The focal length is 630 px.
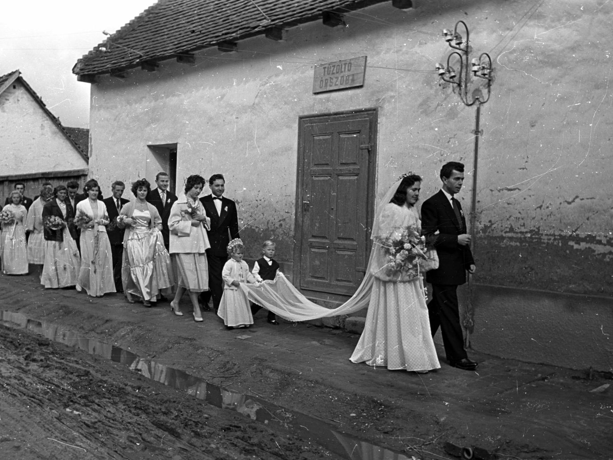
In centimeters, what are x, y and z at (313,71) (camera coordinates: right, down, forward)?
(11, -252, 999)

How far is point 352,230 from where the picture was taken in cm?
933

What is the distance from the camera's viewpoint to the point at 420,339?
6811 millimetres

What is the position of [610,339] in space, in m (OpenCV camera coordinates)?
(3.22, 1.16, 6.70)

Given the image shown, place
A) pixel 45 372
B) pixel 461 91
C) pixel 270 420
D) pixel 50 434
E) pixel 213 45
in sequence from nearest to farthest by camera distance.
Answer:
pixel 50 434
pixel 270 420
pixel 45 372
pixel 461 91
pixel 213 45

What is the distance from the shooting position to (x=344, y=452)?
15.8 ft

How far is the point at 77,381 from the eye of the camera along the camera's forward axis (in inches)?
245

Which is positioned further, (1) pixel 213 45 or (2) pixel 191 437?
(1) pixel 213 45

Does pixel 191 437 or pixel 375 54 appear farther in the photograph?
pixel 375 54

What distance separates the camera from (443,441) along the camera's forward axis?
5023mm

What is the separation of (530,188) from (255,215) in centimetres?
497

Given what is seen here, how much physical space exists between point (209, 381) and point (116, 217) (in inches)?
240

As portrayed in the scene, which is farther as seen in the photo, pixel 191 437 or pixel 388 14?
pixel 388 14

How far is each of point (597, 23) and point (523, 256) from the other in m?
2.71

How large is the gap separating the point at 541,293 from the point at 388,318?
1.82 metres

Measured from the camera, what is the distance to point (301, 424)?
5.43m

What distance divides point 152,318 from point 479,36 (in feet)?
20.2

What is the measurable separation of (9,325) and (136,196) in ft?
9.14

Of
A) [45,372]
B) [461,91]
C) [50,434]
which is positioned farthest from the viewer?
[461,91]

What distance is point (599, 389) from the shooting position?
6.37m

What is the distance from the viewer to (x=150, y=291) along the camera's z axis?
10.7 metres

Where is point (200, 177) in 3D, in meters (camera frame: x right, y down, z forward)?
(-1.60, -0.79, 9.47)

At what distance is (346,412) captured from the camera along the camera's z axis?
18.7ft
